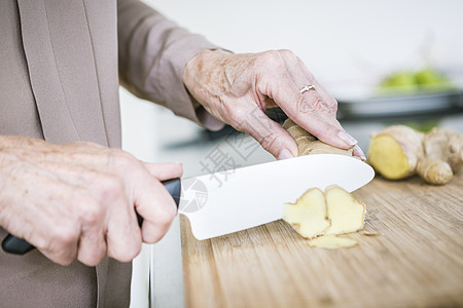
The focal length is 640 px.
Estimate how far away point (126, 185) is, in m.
0.406
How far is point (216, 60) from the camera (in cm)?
56.2
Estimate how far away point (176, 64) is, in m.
0.593
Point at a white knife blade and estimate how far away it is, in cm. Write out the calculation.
Position in the image: (261, 191)
Edge pixels: (179, 212), (366, 164)
Apparent size = √((366 − 179)² + (212 − 164)²) = 193 px
Real size ≈ 14.5 cm
Depth = focal length × real size ÷ apparent size = 640 × 14.5 ÷ 193 = 48.1 cm
